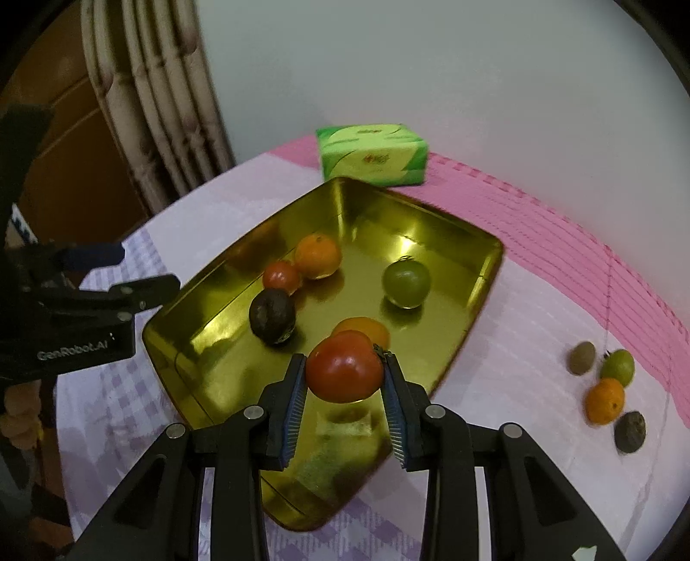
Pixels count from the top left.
object width the green fruit seen at [406, 281] (millimeters): 36
line length the gold tray seen at [436, 216] to the dark fruit seen at [273, 315] (millimeters): 153
estimated 3D distance, the small red tomato seen at [281, 276] to the green fruit seen at [406, 281] (millimeters): 94
